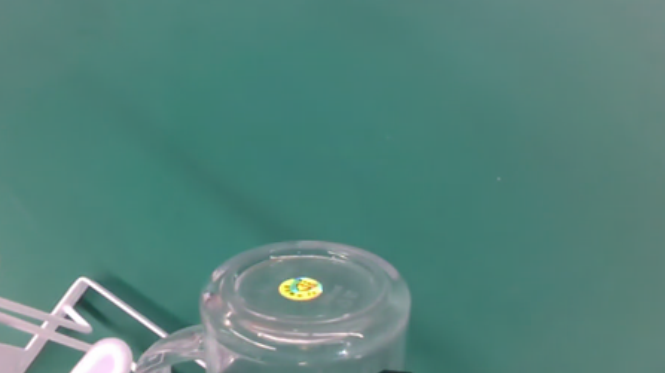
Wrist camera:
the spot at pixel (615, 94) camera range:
44.0 centimeters
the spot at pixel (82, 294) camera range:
43.3 centimeters
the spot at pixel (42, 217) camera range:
45.7 centimeters
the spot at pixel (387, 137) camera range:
44.8 centimeters
